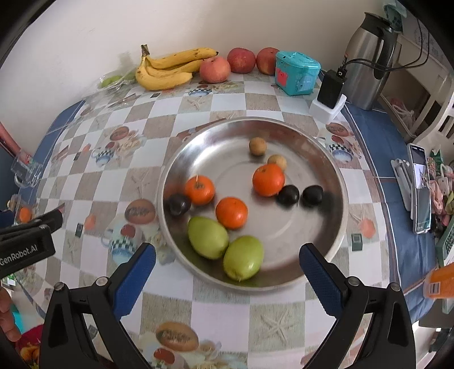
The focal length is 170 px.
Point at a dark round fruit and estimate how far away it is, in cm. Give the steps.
Pixel: (289, 195)
Endpoints: (283, 205), (293, 185)
Apparent span = sqrt((293 - 283)^2 + (205 - 185)^2) = 22 px
True span: about 2.7 cm
Distance from the camera = focal length * true span / apparent span = 170 * 2.7 / 22 = 20.9 cm
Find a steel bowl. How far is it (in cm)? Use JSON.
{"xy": [218, 154], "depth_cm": 25.2}
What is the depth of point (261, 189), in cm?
20.2
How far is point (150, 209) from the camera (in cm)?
22.7
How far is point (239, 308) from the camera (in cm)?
16.6
